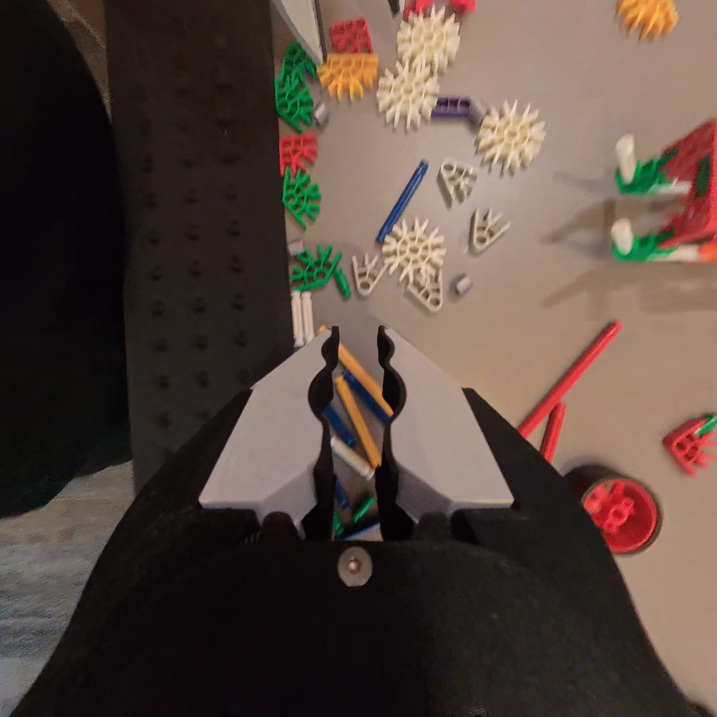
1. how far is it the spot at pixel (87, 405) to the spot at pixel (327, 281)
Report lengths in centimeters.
The distance is about 15.1 centimeters.
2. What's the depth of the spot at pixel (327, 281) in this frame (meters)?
Roughly 0.187 meters.
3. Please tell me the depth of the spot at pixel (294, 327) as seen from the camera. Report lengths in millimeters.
Approximately 187 millimeters.
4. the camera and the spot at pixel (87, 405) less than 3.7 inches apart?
Nope
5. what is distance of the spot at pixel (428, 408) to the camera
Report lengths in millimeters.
Around 86 millimeters.
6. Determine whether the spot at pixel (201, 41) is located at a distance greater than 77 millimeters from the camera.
Yep
